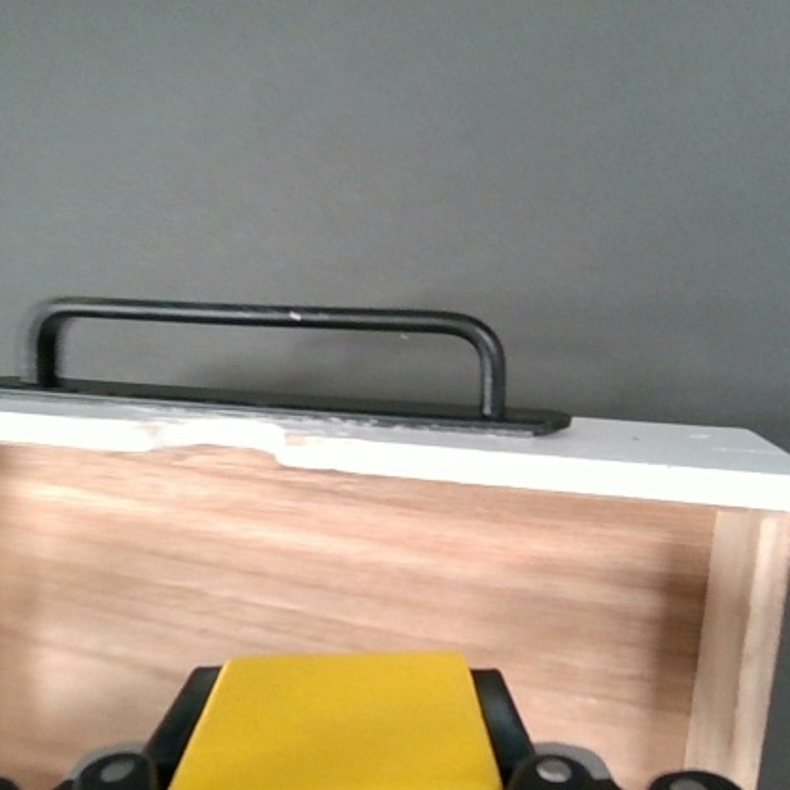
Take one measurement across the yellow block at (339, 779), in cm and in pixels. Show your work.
Real span ≈ 4.8 cm
Edges: (174, 779), (498, 779)
Apparent span = 498 - 174 = 324 px
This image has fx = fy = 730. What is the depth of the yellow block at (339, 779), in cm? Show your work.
Depth = focal length * real span / apparent span = 730 * 4.8 / 324 = 10.8 cm
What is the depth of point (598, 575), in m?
0.257
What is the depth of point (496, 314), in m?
0.355
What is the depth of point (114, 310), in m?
0.249
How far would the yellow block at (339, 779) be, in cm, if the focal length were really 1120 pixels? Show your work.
Depth = focal length * real span / apparent span = 1120 * 4.8 / 324 = 16.6 cm
